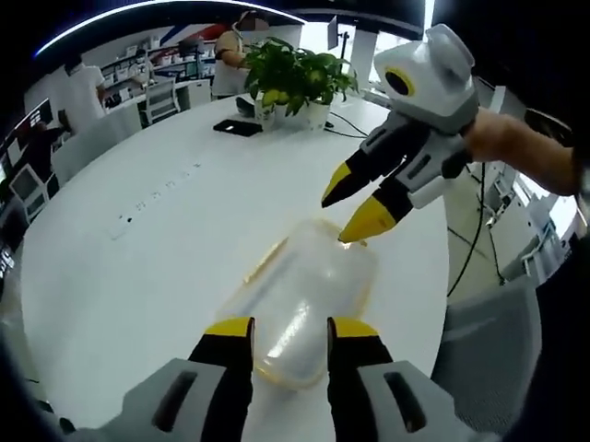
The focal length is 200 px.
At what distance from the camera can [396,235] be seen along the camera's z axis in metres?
0.34

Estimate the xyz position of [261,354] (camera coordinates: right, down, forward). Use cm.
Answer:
(-3.5, 14.7, 18.8)

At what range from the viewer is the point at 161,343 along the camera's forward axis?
0.17 meters

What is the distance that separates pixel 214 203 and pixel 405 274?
35.6 centimetres

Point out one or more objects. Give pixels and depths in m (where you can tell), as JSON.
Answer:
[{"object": "potted plant", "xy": [295, 78], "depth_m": 0.453}, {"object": "clear plastic food container", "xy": [300, 299]}, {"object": "white table", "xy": [147, 249], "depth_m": 0.257}]

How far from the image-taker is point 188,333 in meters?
0.19

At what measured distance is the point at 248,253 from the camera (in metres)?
0.28

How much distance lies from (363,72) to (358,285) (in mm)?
5537

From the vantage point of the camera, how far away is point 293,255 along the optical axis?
285 millimetres

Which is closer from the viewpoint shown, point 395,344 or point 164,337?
point 164,337

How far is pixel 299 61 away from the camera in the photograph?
0.41 m

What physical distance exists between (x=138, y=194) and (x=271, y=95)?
1.425 ft

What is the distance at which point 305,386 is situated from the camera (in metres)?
0.17

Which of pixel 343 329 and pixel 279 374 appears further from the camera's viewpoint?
pixel 279 374

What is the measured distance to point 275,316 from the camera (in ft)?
0.73

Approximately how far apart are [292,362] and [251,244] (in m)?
0.18

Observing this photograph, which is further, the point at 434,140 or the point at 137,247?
the point at 137,247

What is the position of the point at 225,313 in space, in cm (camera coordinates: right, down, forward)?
(-8.3, 10.7, 21.6)
